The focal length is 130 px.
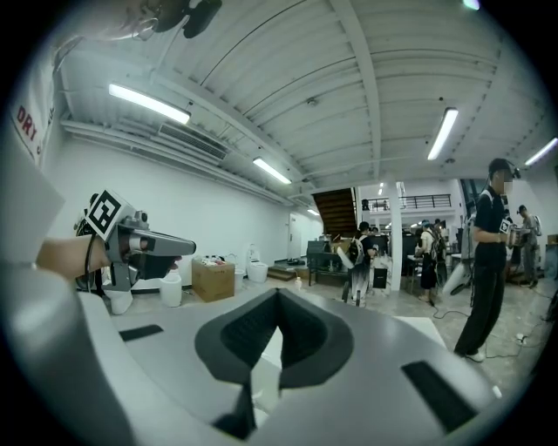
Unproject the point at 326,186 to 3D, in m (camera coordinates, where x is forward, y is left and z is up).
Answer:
(3.736, -1.320, 1.068)

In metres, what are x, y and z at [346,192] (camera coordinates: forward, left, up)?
(3.862, -2.032, 0.939)

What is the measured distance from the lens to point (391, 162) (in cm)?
232.5

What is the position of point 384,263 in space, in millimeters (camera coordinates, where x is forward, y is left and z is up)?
(2194, -2068, -824)

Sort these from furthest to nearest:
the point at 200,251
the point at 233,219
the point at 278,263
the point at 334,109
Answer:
1. the point at 278,263
2. the point at 233,219
3. the point at 200,251
4. the point at 334,109

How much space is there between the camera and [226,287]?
2201 mm

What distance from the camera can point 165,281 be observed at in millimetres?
1507

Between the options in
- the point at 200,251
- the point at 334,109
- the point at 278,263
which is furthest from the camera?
the point at 278,263

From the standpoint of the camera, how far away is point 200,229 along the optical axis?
263.5 cm

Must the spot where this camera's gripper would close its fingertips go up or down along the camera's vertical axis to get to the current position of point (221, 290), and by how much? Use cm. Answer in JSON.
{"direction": "down", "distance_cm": 118.9}

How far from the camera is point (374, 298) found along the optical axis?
6.737 feet

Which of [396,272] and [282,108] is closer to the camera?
[282,108]

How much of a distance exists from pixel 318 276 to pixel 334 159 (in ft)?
9.724

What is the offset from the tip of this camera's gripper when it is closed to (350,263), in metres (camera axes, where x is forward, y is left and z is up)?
(1.794, -1.081, -0.595)

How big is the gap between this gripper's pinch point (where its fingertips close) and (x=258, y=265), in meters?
3.566

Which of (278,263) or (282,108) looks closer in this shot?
(282,108)

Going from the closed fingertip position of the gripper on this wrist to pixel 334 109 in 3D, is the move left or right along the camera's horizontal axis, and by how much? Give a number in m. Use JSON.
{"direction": "right", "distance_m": 0.716}

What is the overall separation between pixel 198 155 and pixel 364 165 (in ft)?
11.584

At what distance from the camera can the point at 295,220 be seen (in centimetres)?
578.7

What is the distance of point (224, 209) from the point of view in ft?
10.320

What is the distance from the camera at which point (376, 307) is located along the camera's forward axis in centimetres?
170.1

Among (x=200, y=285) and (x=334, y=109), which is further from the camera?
(x=200, y=285)

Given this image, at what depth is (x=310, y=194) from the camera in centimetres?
422.7

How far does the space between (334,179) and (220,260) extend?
139.05 inches

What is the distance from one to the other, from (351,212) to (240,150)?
150.82 inches

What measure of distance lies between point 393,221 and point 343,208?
184.8cm

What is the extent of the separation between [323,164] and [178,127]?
2.931 metres
